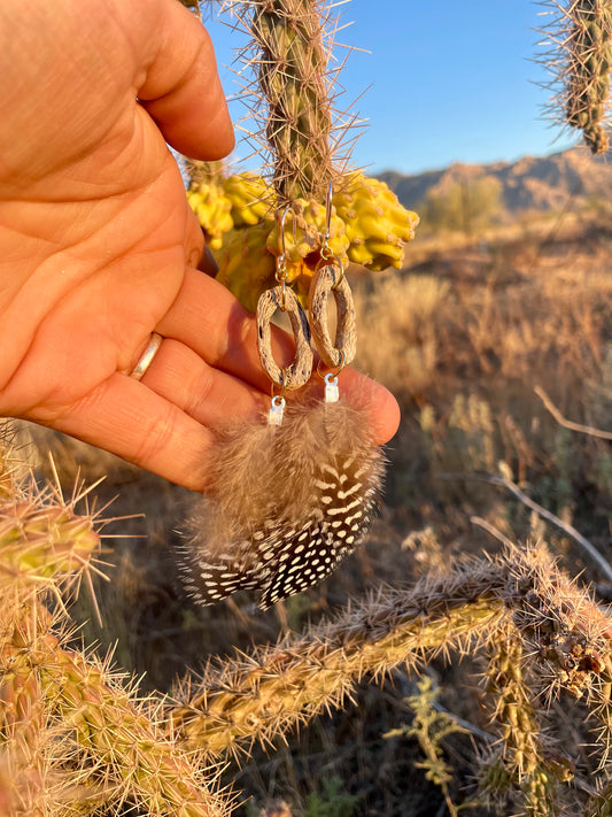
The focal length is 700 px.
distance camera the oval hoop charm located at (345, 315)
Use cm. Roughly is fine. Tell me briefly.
Somewhere near 17 cm.
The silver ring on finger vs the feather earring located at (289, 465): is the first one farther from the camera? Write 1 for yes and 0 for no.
1
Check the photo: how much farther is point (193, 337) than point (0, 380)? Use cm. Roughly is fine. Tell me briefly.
3 cm, approximately.
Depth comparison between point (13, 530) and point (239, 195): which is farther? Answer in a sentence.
That would be point (239, 195).
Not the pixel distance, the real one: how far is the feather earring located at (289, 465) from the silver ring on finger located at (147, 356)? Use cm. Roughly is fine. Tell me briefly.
Roughly 6 cm in a straight line.
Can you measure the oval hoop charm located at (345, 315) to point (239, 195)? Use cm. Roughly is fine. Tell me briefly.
About 5 cm apart.
